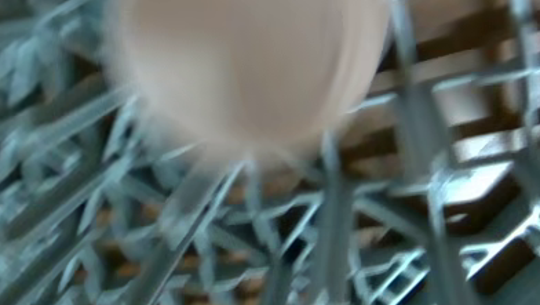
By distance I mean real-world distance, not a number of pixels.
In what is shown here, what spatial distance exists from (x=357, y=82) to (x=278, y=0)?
3.9 cm

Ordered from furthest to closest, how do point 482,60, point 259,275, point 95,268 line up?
1. point 95,268
2. point 259,275
3. point 482,60

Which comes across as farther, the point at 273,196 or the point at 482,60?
the point at 273,196

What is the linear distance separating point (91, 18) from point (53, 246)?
0.13m

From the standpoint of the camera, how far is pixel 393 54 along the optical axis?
0.592ft

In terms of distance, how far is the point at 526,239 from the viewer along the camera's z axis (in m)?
0.20

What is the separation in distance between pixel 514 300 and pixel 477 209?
0.148 ft

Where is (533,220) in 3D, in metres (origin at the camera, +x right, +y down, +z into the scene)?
(0.105, 0.028, 0.189)

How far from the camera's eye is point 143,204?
228mm

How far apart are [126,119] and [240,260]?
0.09 metres

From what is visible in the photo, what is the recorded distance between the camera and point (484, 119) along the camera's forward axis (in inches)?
7.44

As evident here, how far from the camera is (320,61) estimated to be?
15.9 cm

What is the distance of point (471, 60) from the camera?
0.18 m

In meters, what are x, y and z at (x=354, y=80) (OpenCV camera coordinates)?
(0.029, -0.025, 0.161)

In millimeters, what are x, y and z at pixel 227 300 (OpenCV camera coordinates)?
(-24, 82, 243)

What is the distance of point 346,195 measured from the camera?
0.639 ft

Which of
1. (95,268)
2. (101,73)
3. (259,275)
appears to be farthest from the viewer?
(95,268)

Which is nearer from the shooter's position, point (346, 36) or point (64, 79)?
point (346, 36)

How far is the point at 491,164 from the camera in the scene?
0.19 meters

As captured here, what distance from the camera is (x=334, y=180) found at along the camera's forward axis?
199 millimetres

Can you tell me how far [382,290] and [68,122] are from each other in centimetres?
17.0

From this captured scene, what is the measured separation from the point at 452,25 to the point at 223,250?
14.2cm
